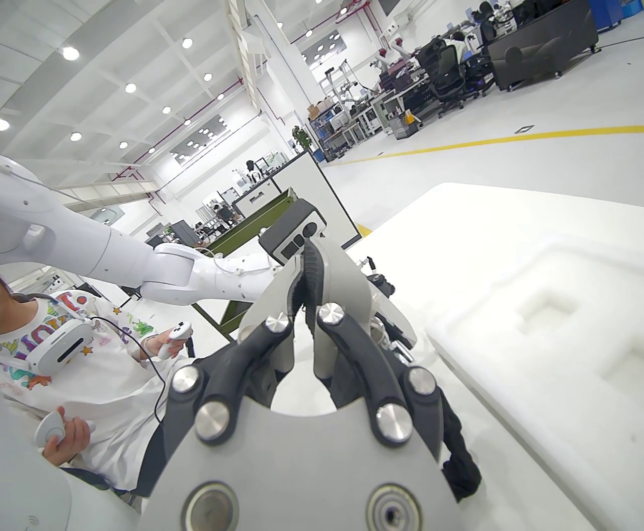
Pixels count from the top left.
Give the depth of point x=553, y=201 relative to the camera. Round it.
0.37 m.

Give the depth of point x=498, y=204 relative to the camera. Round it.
0.44 m.

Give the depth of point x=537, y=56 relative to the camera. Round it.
2.16 m.

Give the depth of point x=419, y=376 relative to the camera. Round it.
0.07 m.

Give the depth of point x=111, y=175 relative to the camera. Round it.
5.45 m.

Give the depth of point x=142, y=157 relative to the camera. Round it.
5.60 m.

